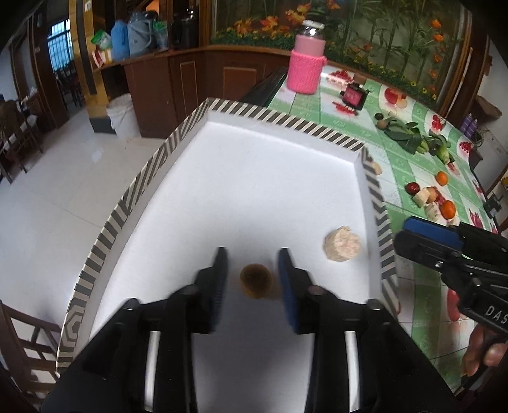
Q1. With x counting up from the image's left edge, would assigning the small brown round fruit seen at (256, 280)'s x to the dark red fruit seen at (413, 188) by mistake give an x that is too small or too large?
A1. too small

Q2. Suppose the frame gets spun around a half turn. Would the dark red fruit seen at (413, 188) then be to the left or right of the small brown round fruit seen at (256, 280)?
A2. left

